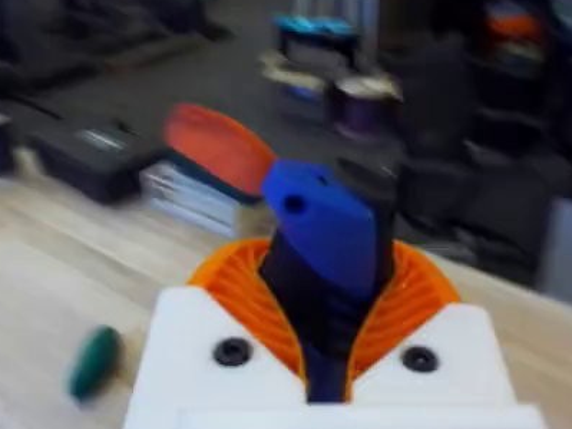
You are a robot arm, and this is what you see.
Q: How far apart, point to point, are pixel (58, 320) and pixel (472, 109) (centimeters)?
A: Approx. 152.5 cm
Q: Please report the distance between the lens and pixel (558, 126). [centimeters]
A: Approx. 206.7 cm
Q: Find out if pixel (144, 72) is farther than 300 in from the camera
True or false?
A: False
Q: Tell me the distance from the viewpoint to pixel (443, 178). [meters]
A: Approx. 1.580 m
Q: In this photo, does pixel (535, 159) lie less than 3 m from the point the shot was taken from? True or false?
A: True
